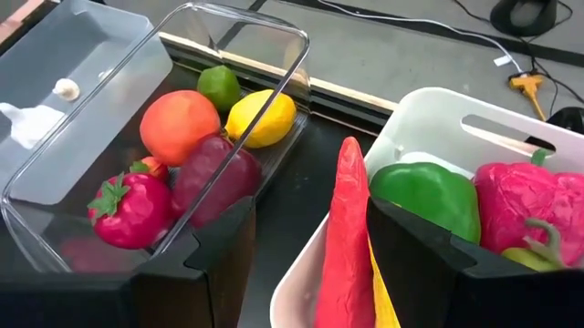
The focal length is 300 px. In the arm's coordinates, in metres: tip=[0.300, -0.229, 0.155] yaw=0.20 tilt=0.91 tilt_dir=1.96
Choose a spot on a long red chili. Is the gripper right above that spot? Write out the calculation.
Long red chili: pixel (346, 238)
Where the gripper would land: (340, 258)
Gap right in the image ~ 0.005 m
Gap up in the image ~ 0.010 m
Image right, in the arm's axes = (cos(yaw), sin(yaw)) = (cos(0.20), sin(0.20)) = (0.980, 0.199)
Image up, in the arm's axes = (-sin(yaw), cos(yaw)) = (-0.199, 0.980)
Move = gap right * image right + gap up * image up = 0.005 * (0.980, 0.199) + 0.010 * (-0.199, 0.980) = (0.003, 0.011) m
New position = tip + move = (0.300, -0.229) + (0.003, 0.011) = (0.303, -0.218) m
Distance to move = sqrt(0.003**2 + 0.011**2) = 0.011 m
Lined up (within 0.02 m)? 0.011 < 0.02, so yes
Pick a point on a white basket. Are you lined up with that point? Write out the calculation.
White basket: pixel (416, 116)
Where the gripper would land: (340, 258)
Gap right in the image ~ 0.065 m
Gap up in the image ~ 0.104 m
Image right, in the arm's axes = (cos(yaw), sin(yaw)) = (cos(0.20), sin(0.20)) = (0.980, 0.199)
Image up, in the arm's axes = (-sin(yaw), cos(yaw)) = (-0.199, 0.980)
Move = gap right * image right + gap up * image up = 0.065 * (0.980, 0.199) + 0.104 * (-0.199, 0.980) = (0.043, 0.115) m
New position = tip + move = (0.300, -0.229) + (0.043, 0.115) = (0.343, -0.114) m
Distance to move = sqrt(0.043**2 + 0.115**2) = 0.123 m
Lined up (within 0.02 m)? 0.123 >= 0.02, so no
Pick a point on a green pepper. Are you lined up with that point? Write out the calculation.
Green pepper: pixel (428, 197)
Where the gripper would land: (340, 258)
Gap right in the image ~ 0.057 m
Gap up in the image ~ 0.035 m
Image right, in the arm's axes = (cos(yaw), sin(yaw)) = (cos(0.20), sin(0.20)) = (0.980, 0.199)
Image up, in the arm's axes = (-sin(yaw), cos(yaw)) = (-0.199, 0.980)
Move = gap right * image right + gap up * image up = 0.057 * (0.980, 0.199) + 0.035 * (-0.199, 0.980) = (0.049, 0.046) m
New position = tip + move = (0.300, -0.229) + (0.049, 0.046) = (0.349, -0.183) m
Distance to move = sqrt(0.049**2 + 0.046**2) = 0.067 m
Lined up (within 0.02 m)? 0.067 >= 0.02, so no
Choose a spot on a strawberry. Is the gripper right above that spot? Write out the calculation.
Strawberry: pixel (127, 212)
Where the gripper would land: (340, 258)
Gap right in the image ~ -0.169 m
Gap up in the image ~ 0.047 m
Image right, in the arm's axes = (cos(yaw), sin(yaw)) = (cos(0.20), sin(0.20)) = (0.980, 0.199)
Image up, in the arm's axes = (-sin(yaw), cos(yaw)) = (-0.199, 0.980)
Move = gap right * image right + gap up * image up = -0.169 * (0.980, 0.199) + 0.047 * (-0.199, 0.980) = (-0.175, 0.012) m
New position = tip + move = (0.300, -0.229) + (-0.175, 0.012) = (0.125, -0.217) m
Distance to move = sqrt((-0.175)**2 + 0.012**2) = 0.175 m
Lined up (within 0.02 m)? 0.175 >= 0.02, so no
